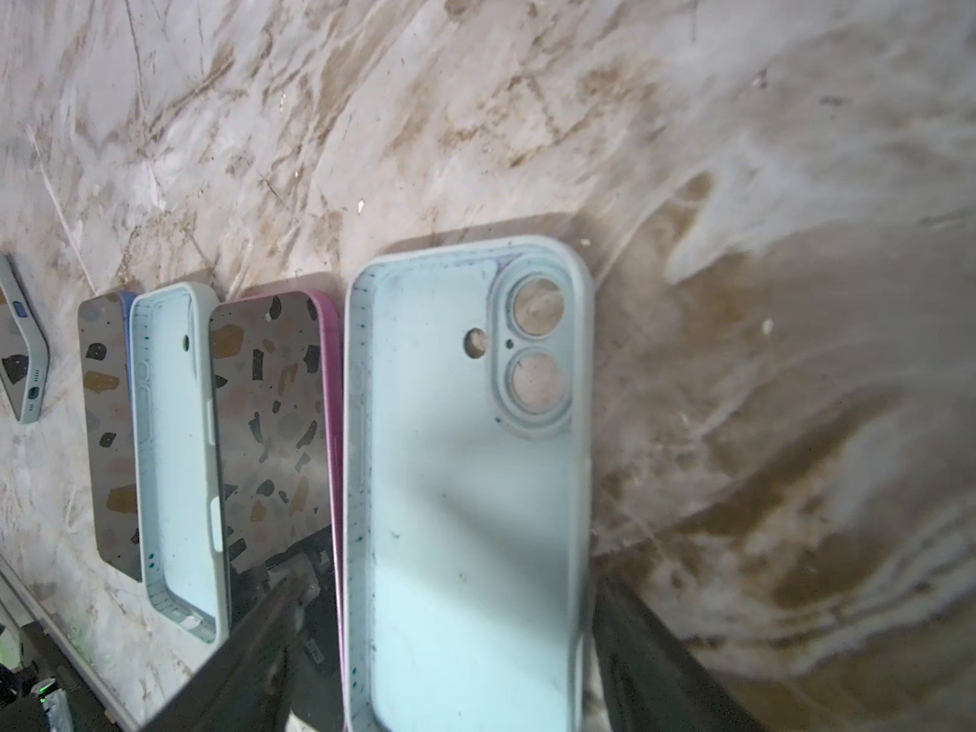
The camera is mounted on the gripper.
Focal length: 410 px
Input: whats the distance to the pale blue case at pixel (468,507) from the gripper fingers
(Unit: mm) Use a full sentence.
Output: The pale blue case at pixel (468,507) lies roughly 27 mm from the fingertips.
